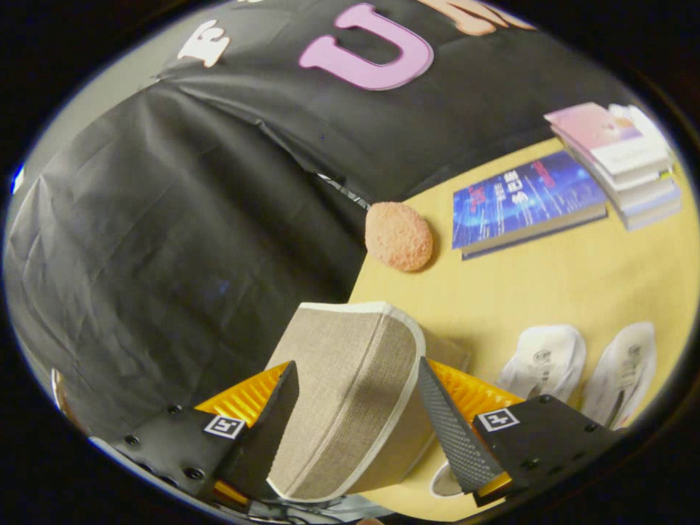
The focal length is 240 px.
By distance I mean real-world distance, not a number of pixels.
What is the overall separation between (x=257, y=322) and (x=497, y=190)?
0.65m

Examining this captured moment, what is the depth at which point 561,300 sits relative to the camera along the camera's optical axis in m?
0.19

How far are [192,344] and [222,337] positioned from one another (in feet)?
0.28

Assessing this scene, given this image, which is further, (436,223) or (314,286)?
(314,286)

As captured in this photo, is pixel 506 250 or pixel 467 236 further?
pixel 467 236

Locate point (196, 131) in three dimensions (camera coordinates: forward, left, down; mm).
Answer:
(573, 533, -523)

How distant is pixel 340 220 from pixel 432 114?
18.63 inches

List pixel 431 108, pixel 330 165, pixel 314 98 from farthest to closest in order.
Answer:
pixel 330 165, pixel 314 98, pixel 431 108

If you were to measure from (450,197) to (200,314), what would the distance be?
0.70 meters

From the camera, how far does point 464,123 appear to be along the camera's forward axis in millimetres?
458

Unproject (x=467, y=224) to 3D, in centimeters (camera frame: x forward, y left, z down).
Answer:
(36.0, -19.5, -7.4)

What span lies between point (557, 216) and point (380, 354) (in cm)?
29.9

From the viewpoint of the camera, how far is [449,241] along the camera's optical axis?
425mm

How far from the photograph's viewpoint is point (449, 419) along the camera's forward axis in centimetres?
7.3

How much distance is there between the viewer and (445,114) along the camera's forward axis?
1.501 feet

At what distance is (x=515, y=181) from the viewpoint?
32.0 cm

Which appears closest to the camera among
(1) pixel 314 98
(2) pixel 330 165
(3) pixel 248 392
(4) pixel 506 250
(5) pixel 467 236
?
(3) pixel 248 392

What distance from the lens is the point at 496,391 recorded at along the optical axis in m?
0.09

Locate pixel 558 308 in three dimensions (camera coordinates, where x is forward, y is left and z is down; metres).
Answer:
(0.192, -0.240, 0.058)

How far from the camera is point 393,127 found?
55.3 centimetres

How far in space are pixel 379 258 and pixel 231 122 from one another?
760mm

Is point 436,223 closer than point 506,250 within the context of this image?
No

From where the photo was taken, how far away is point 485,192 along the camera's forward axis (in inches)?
14.42
